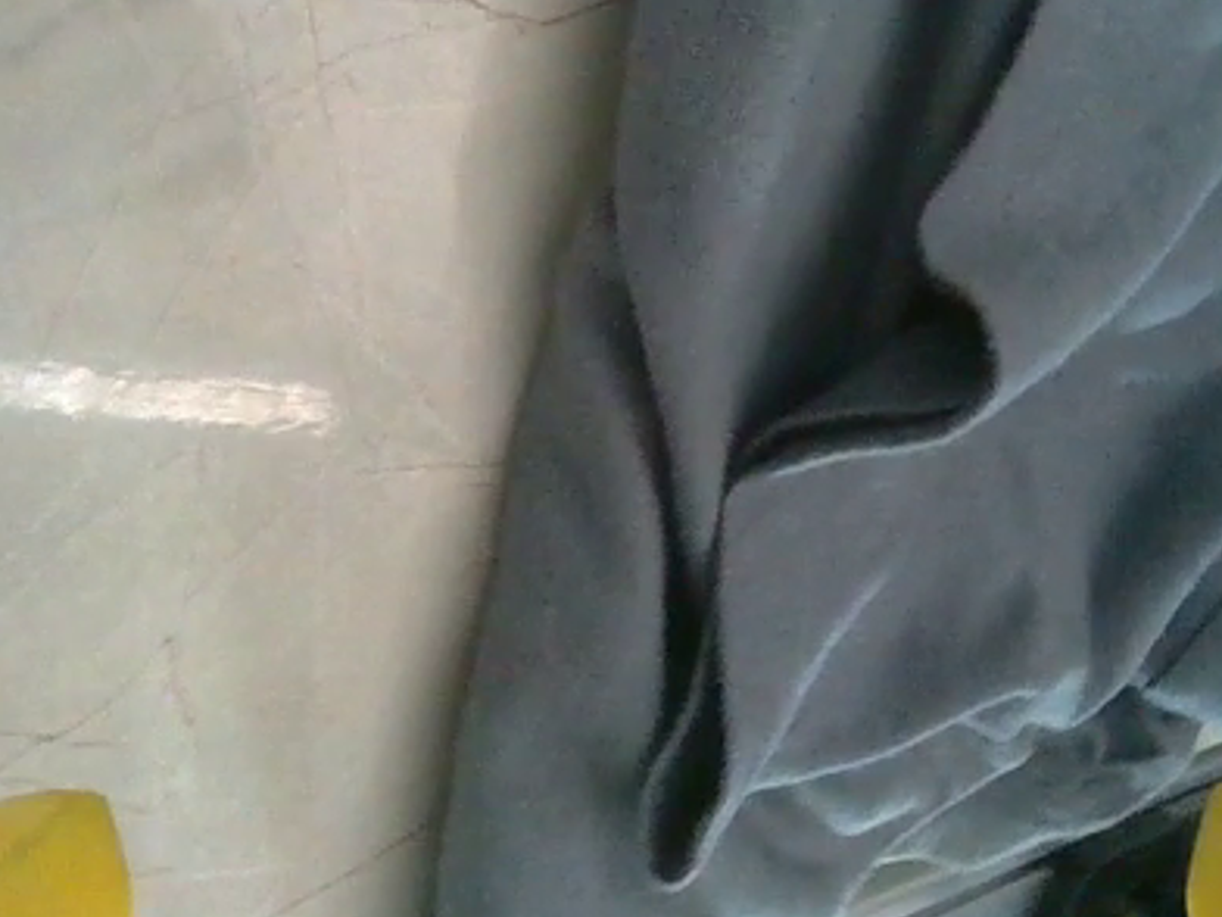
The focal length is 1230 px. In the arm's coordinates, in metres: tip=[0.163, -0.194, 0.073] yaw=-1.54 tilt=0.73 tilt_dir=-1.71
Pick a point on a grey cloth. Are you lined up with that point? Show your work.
Grey cloth: pixel (1011, 260)
Going straight down, the gripper lands at: (298, 513)
Offset right in the picture: about 0.081 m
Offset up in the picture: about 0.012 m
Picture right, in the arm's axes = (cos(yaw), sin(yaw)) = (cos(-1.54), sin(-1.54)) = (0.031, -1.000)
Picture up, in the arm's axes = (-sin(yaw), cos(yaw)) = (1.000, 0.031)
Move = offset right * picture right + offset up * picture up = 0.081 * (0.031, -1.000) + 0.012 * (1.000, 0.031) = (0.015, -0.081) m
New position = tip + move = (0.163, -0.194) + (0.015, -0.081) = (0.178, -0.275) m
Length of the move = sqrt(0.015^2 + (-0.081)^2) = 0.082 m
Lined up (within 0.02 m)? 0.082 >= 0.02, so no
